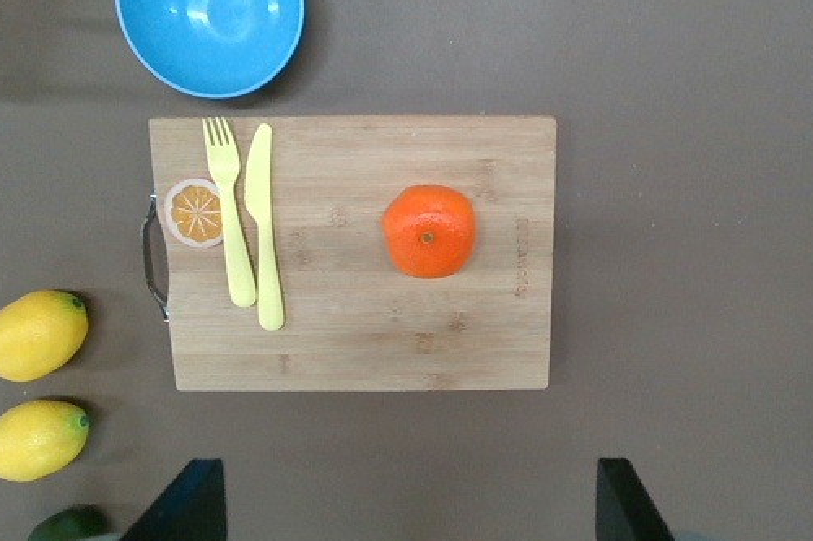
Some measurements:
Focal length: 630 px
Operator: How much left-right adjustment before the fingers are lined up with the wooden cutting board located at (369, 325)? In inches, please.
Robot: Left by 2.4 inches
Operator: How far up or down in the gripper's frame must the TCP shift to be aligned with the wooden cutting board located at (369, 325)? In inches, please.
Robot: Down by 1.9 inches
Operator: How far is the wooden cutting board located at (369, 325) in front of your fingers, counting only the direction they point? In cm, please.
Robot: 37.4 centimeters
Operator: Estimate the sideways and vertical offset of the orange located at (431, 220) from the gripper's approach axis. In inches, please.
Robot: Left by 0.2 inches, up by 1.8 inches
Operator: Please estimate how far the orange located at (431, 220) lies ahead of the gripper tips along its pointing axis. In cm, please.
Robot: 30.7 centimeters
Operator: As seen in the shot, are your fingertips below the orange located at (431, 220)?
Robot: Yes
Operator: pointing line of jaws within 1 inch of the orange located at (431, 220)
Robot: No
